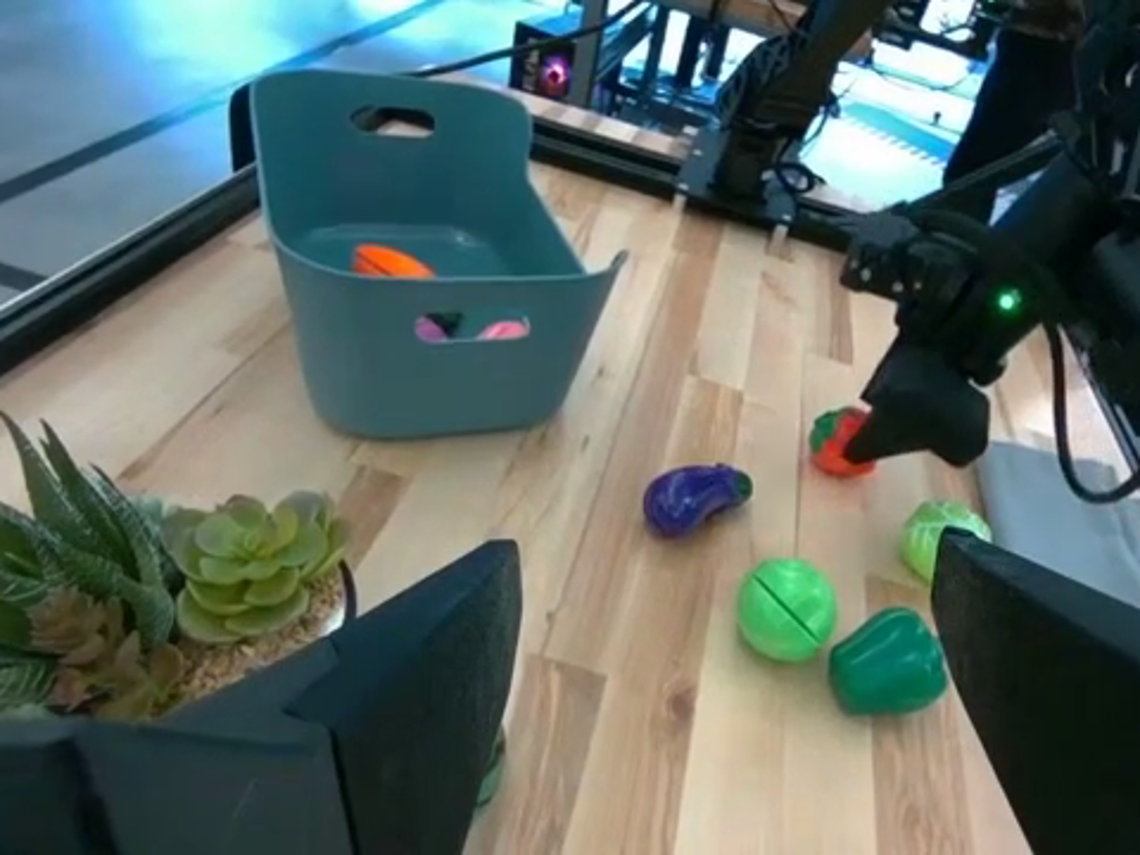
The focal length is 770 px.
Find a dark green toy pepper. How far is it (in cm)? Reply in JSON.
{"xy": [889, 680], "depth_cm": 36.3}
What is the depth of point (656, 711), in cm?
35.7
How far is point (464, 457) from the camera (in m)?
0.452
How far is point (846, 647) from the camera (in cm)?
38.3
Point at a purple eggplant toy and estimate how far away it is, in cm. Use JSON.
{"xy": [694, 490], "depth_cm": 43.3}
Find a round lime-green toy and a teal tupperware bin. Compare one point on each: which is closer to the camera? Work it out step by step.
Round lime-green toy: pixel (789, 602), depth ≈ 37.0 cm
Teal tupperware bin: pixel (431, 193), depth ≈ 60.5 cm
Comparison: 37.0 < 60.5
Closer to the camera: round lime-green toy
